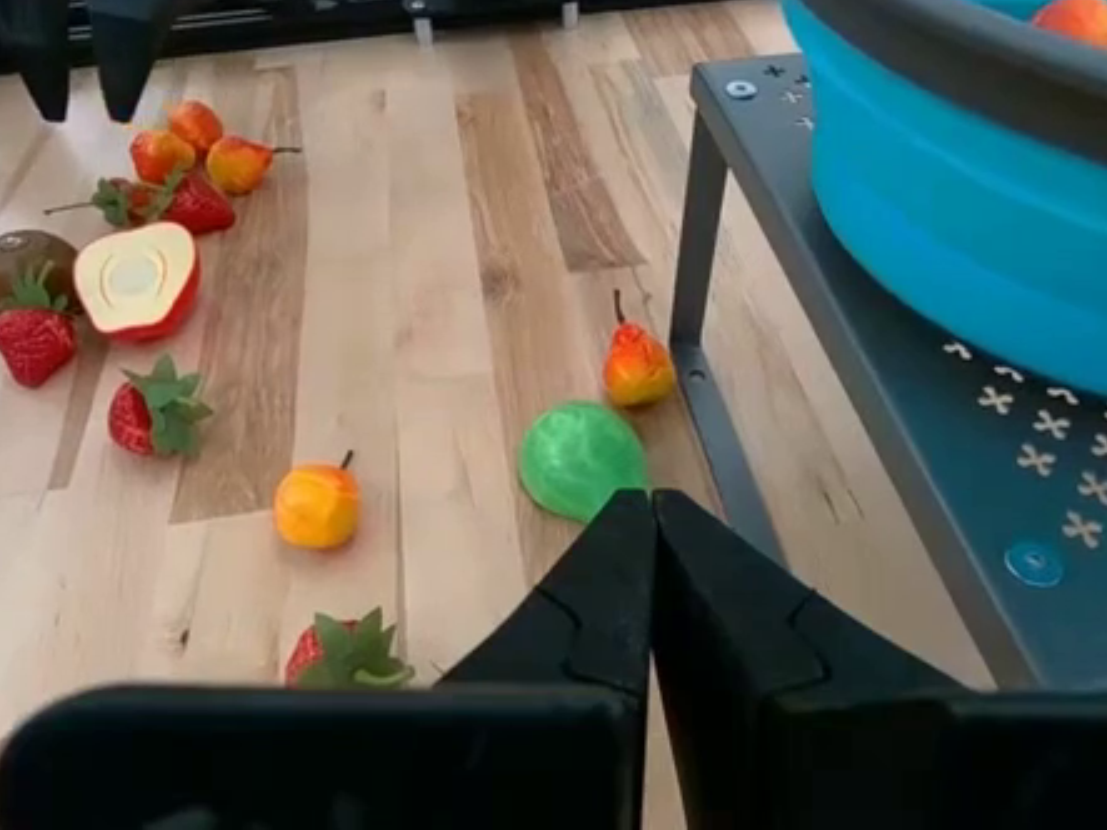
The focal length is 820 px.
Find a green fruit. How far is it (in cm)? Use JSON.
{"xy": [580, 456], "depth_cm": 31.0}
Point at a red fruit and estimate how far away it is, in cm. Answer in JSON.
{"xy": [36, 338], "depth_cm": 35.7}
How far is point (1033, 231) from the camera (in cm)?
13.1
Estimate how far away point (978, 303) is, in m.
0.157
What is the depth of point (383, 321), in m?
0.391
